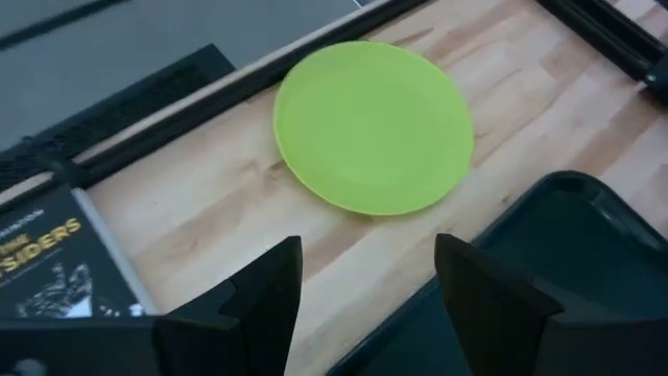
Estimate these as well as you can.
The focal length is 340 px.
From the hand camera, give the black book near x=57, y=262's vertical offset from the gripper centerline. No need to be exact.
Down 12 cm.
To grab the black book near x=57, y=262, do I steer left or right?
Left.
what's the forward distance to the black book near x=57, y=262 from the fingertips along the gripper's pointing direction
No need to be exact.
18 cm.
